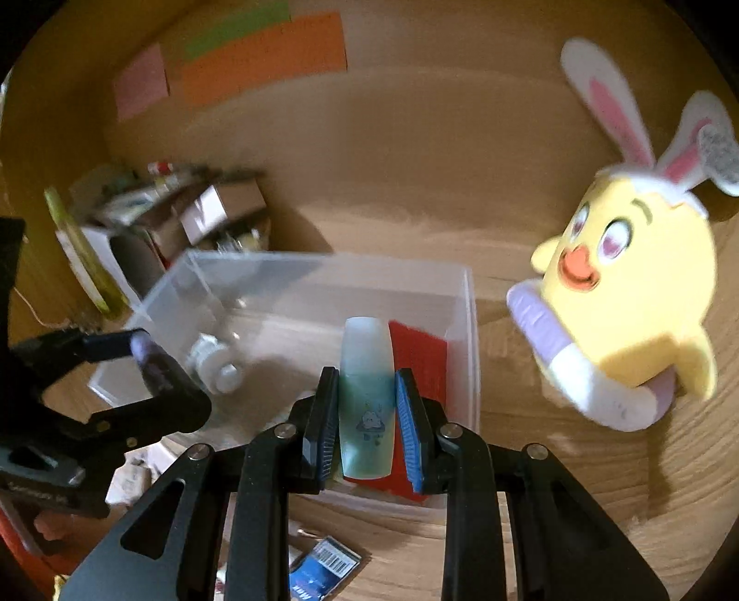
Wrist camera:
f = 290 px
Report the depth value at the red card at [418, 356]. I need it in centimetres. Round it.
around 21 cm
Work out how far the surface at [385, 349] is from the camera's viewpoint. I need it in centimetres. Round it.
around 12 cm
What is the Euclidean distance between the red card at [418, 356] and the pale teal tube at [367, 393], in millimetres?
around 109 mm
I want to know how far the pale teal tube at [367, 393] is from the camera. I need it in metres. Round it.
around 0.11 m
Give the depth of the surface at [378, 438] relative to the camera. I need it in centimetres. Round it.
around 11 cm
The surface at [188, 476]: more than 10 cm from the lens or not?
nope
